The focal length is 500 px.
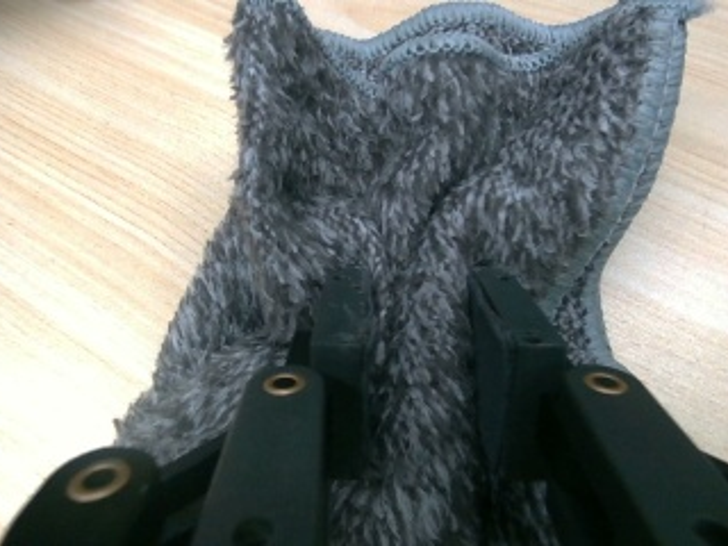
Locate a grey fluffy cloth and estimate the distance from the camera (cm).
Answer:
[440, 171], 11.3 cm

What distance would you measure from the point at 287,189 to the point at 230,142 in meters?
0.047

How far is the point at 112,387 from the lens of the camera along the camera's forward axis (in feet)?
0.402

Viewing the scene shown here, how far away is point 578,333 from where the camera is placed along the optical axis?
9.7cm

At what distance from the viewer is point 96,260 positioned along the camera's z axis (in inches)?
5.39

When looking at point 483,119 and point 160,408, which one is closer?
point 160,408

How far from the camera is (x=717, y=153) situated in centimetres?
13.7

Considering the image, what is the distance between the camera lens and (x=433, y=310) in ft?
0.307

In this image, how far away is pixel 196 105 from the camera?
0.156 metres

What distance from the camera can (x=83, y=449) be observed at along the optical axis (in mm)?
117

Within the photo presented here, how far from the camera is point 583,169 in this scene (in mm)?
96

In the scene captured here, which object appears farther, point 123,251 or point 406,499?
point 123,251

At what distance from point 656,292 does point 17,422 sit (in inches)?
6.32

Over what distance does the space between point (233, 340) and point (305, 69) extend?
6.5cm

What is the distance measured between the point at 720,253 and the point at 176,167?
15.1cm

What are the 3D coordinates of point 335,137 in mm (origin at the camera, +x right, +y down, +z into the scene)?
(-7, -34, 124)

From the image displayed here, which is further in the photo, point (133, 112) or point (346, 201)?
point (133, 112)

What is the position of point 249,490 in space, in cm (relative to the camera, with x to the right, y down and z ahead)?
(-1.2, 2.2, 5.1)
